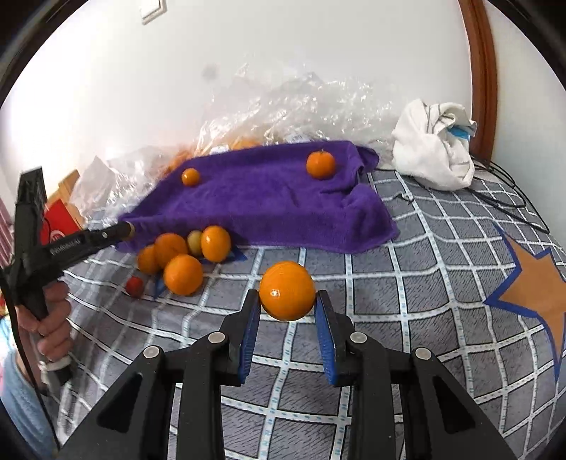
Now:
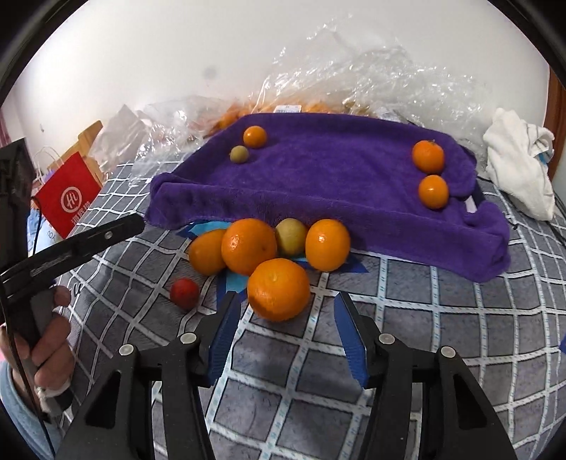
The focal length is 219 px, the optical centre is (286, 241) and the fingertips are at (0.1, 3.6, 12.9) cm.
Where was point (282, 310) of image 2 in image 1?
[181, 284]
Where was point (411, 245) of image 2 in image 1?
[280, 234]
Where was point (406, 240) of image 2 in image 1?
[276, 231]
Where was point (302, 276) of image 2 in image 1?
[195, 266]
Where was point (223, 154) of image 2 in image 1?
[167, 194]
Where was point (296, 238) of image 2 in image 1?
[197, 242]
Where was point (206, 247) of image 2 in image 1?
[145, 256]
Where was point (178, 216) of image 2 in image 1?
[134, 242]
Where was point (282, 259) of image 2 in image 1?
[183, 256]
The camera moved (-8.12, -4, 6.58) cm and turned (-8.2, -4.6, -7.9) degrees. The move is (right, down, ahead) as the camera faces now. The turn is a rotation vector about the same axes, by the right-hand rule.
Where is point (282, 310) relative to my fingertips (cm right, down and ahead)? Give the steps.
Match in image 1: (181, 284)
Lens distortion: too large to triangulate
Depth: about 12.2 cm
Right of the camera: about -0.2 cm
Down from the camera: about 4.0 cm
From the fingertips = (right, down, depth) - fingertips = (-0.2, 4.0, 12.2) - (0.1, 3.6, 12.9) = (-0.3, 0.4, -0.7) cm
Is that point where the fingertips would close? yes
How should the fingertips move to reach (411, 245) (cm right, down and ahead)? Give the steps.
Match in image 1: (280, 234)
Lens distortion: too large to triangulate
Depth: about 14.2 cm
Right of the camera: about 9.1 cm
Down from the camera: about 0.3 cm
From the fingertips = (right, down, depth) - fingertips = (9.1, 0.3, 14.2) - (0.1, 3.6, 12.9) = (9.0, -3.3, 1.3) cm
Is that point where the fingertips would close? no
